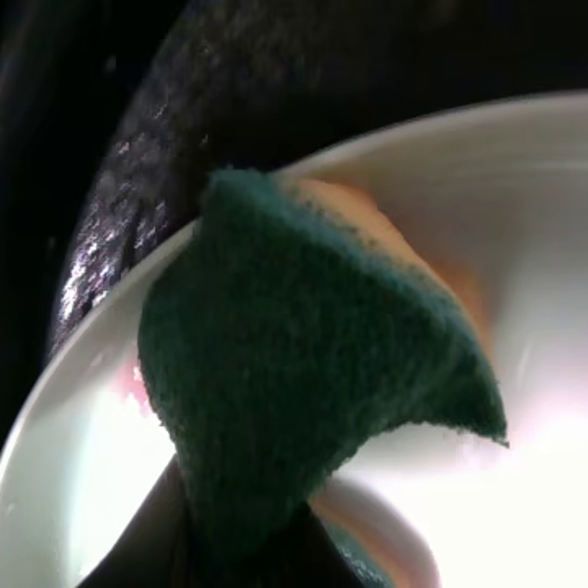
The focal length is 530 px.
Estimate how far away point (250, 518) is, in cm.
7.0
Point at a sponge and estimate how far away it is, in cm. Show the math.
Location: (309, 343)
Edges: (152, 402), (433, 273)
Apparent span = sqrt((433 - 152)^2 + (402 - 273)^2) = 309 px
Actual span ≈ 4.6 cm
Distance from the camera = focal length * actual span / apparent span = 530 * 4.6 / 309 = 7.9 cm
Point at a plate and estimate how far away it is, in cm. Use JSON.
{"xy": [570, 190], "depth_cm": 8.2}
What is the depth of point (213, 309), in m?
0.073
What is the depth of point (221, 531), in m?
0.070
